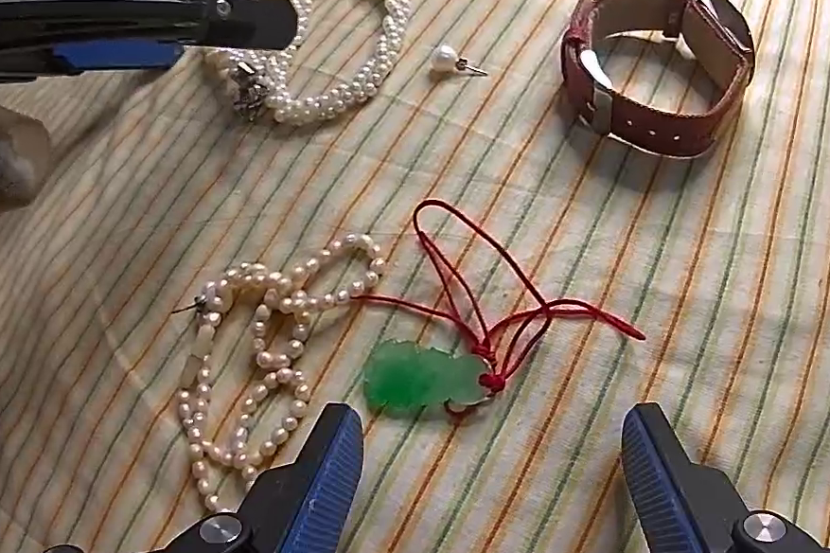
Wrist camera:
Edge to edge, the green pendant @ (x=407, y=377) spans 1.5 cm.
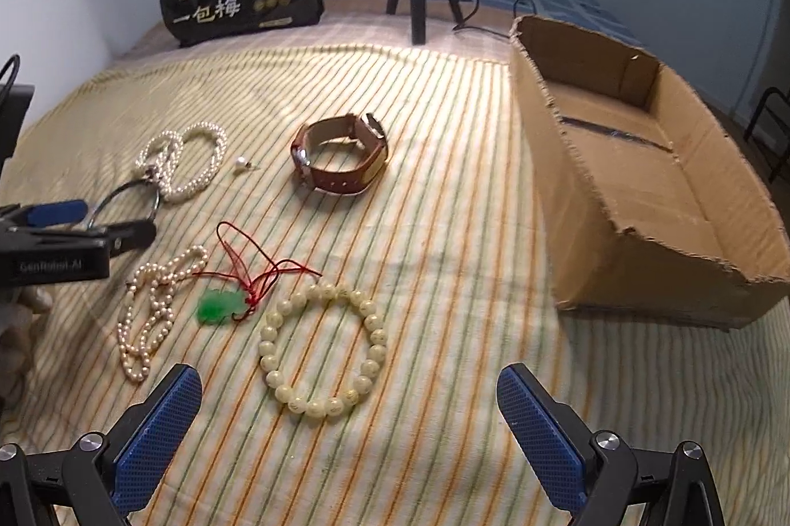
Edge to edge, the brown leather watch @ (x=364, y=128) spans 5.4 cm.
